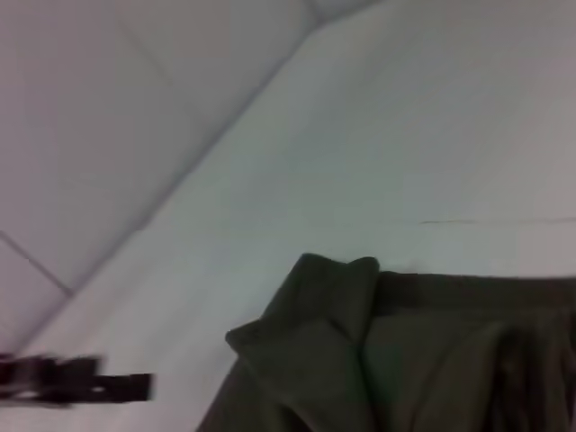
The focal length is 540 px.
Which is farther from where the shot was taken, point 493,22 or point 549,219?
point 493,22

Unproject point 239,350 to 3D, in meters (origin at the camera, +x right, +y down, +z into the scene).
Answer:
(-0.047, 0.115, 0.474)

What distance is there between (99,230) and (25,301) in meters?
0.149

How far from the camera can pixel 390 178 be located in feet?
1.886

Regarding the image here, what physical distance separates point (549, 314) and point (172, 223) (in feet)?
1.956

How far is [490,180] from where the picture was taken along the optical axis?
48.2 cm

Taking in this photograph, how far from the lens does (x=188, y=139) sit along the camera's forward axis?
970mm

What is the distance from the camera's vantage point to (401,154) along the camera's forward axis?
59.9 centimetres

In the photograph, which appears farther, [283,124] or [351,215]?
[283,124]

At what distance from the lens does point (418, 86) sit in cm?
69.5

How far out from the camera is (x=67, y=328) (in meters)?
0.760

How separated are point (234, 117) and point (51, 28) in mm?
337

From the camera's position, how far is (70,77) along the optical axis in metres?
0.840

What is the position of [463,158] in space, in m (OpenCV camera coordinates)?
(0.164, -0.057, 0.527)

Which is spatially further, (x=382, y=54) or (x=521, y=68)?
(x=382, y=54)

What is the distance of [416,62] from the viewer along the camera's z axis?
75.2cm

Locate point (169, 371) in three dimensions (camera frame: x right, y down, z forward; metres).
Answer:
(-0.122, 0.151, 0.540)

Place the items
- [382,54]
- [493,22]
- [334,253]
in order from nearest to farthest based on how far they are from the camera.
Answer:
[334,253] < [493,22] < [382,54]

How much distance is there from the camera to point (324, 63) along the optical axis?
0.972 m

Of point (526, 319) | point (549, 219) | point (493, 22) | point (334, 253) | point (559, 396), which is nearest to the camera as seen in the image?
point (559, 396)

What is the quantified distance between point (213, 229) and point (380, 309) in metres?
0.352

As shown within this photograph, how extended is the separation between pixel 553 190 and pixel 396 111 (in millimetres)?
284

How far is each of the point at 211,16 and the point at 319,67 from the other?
0.216 meters
